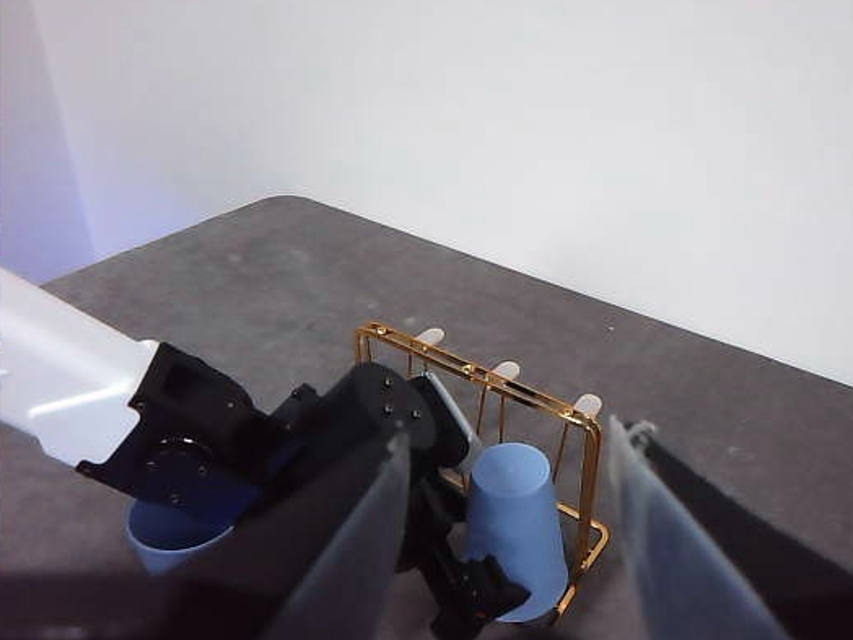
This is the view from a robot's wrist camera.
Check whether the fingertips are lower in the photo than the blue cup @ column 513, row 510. no
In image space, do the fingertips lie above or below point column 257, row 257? below
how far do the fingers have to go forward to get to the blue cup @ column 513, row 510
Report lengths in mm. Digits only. 284
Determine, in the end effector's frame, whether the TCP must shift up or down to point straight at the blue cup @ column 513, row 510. down
